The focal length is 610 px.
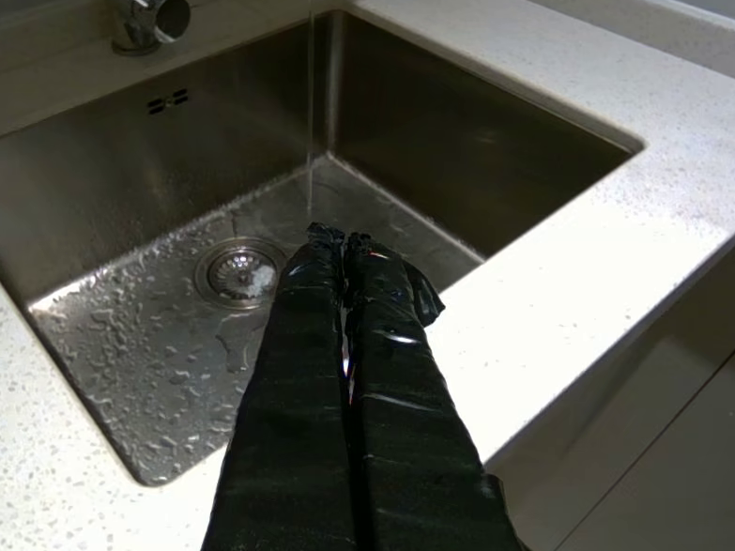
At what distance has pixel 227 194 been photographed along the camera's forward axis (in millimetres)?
776

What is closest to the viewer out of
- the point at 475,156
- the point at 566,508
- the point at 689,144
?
the point at 689,144

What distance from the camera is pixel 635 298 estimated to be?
1.427 feet

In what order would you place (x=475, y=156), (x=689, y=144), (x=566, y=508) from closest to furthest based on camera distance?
(x=689, y=144)
(x=475, y=156)
(x=566, y=508)

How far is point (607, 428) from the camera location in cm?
76.8

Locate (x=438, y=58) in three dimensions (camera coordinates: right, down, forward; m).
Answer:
(0.073, -0.231, 0.680)

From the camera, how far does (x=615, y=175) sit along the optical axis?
1.727 ft

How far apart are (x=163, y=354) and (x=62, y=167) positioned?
0.22 meters

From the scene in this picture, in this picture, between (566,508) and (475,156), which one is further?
(566,508)

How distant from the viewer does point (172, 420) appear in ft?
1.85

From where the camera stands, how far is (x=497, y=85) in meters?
0.65

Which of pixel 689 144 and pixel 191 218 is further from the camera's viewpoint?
pixel 191 218

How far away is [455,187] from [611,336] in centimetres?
36.8

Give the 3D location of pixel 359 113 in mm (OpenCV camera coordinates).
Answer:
(-14, -208, 804)

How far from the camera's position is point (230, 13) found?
69.4cm

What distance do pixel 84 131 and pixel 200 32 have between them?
0.18m

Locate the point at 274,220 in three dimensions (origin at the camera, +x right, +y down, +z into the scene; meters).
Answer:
(-0.120, -0.070, 0.775)

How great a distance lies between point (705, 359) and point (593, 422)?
18.4 cm

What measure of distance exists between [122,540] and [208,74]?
1.713 feet

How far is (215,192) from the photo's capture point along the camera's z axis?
75.8 cm

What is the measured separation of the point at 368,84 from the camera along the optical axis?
76.9 centimetres

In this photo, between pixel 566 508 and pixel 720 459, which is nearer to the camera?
pixel 720 459

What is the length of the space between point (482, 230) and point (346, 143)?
22.7 centimetres
